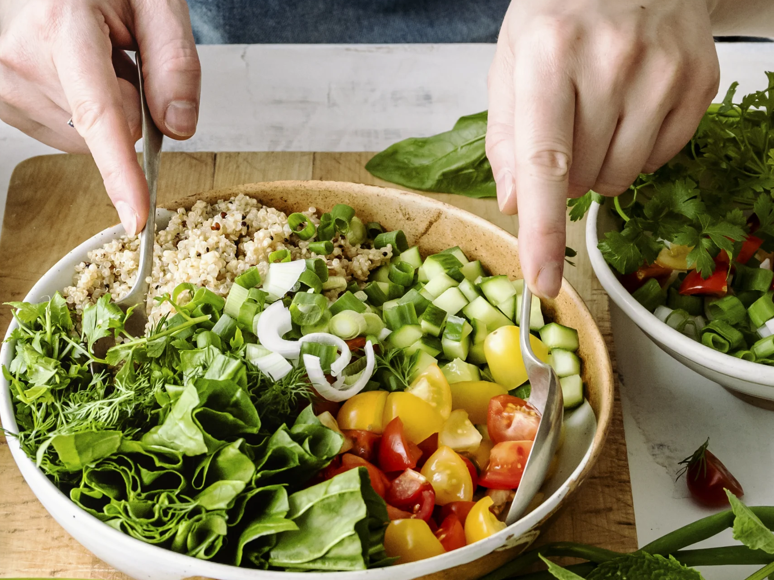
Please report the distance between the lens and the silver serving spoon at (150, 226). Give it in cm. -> 68.7 cm
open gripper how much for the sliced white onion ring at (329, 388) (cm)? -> 2.9 cm
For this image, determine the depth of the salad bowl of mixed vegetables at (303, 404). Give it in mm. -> 638 mm
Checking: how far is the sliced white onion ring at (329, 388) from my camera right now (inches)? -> 25.2 in
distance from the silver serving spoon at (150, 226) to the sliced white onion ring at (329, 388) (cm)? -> 11.9 cm
